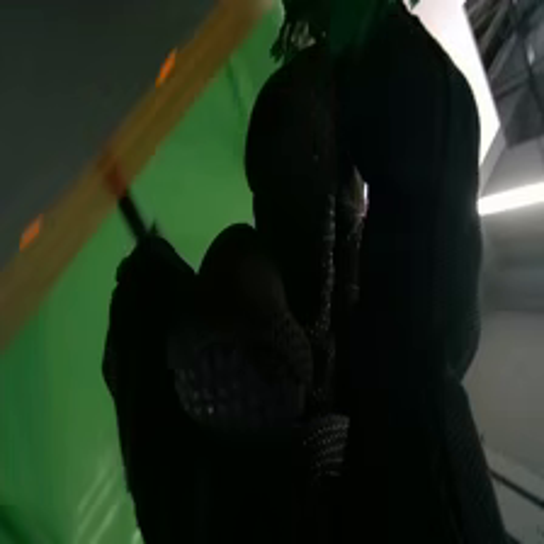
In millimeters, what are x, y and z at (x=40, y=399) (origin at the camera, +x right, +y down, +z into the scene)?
(-892, 277, 1034)

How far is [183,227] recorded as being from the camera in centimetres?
123.2

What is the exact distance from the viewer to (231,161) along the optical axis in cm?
134.2

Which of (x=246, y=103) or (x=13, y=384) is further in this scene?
(x=246, y=103)

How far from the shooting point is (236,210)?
1.337 meters

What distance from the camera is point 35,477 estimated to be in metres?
1.023

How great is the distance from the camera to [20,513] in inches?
39.72

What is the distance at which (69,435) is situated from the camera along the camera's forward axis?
41.84 inches

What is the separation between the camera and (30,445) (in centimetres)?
102.0

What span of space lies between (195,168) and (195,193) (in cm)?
6.5

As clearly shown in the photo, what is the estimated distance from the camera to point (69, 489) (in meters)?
1.057

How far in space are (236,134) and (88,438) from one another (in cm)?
97.7

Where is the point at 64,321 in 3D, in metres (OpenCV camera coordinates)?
(-0.828, 0.115, 1.070)

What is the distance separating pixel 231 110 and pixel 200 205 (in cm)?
31.8

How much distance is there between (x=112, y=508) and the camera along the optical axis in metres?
1.115

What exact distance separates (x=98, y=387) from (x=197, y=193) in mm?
614

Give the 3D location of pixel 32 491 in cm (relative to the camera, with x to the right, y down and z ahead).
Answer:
(-90.6, 46.7, 102.1)

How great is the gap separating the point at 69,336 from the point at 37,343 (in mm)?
99
